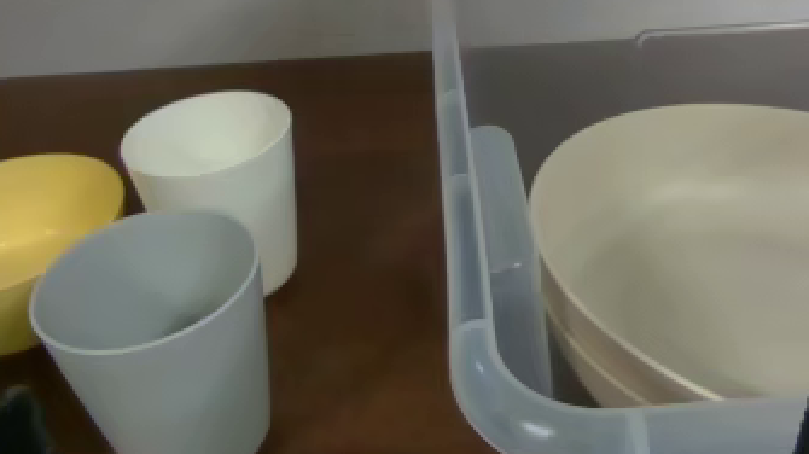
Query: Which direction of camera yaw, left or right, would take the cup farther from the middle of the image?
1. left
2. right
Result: 2
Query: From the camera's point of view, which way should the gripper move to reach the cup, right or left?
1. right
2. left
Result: 2
